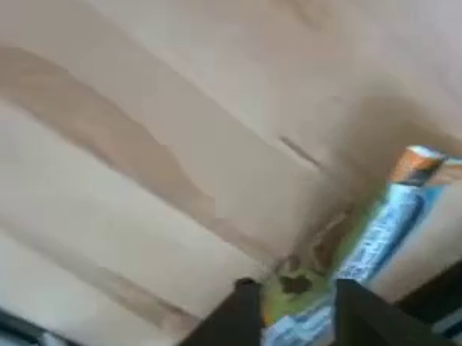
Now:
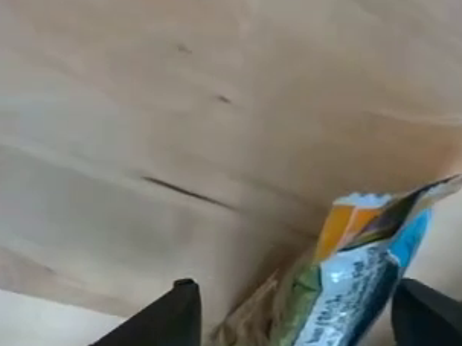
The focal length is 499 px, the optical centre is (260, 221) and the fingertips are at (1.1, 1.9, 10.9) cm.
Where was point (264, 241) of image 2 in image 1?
[333, 196]
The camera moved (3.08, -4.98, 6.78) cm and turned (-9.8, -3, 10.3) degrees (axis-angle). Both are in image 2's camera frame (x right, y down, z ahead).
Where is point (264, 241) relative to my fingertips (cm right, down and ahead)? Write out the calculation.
In image 1: (333, 196)
Lens distortion: small
With the camera's turn undone = (333, 196) rotated by (9.8, 3, -10.3) degrees = (348, 93)
Shift in y = 93 - 241 = -148 px
Pixels from centre = 93 - 221 = -128 px
Depth = (focal length × move down - pixels from centre × move ahead) / shift = (499 × (-4.98) - (-128) × 6.78) / (-148) = (-2485.02 - (-867.84)) / (-148) = -1617.18 / (-148) = 10.9 cm
Right of the camera = (x - centre x) × depth / focal length = (264 - 260) × 10.9 / 499 = 0.1 cm
Down from the camera = (y - centre y) × depth / focal length = (241 - 221) × 10.9 / 499 = 0.4 cm
From the fingertips = (right, down, depth) - fingertips = (0.1, 0.4, 10.9) - (1.1, 1.9, 10.9) = (-1.0, -1.5, 0.0) cm
Is that point where the fingertips would close? maybe
